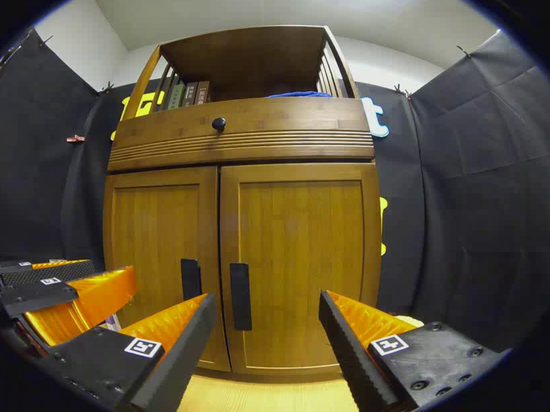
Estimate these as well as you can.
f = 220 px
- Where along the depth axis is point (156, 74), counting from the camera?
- Approximately 916 millimetres
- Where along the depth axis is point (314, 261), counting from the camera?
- Approximately 337 millimetres
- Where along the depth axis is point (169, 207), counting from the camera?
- Approximately 355 millimetres
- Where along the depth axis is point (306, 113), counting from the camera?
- Approximately 363 millimetres
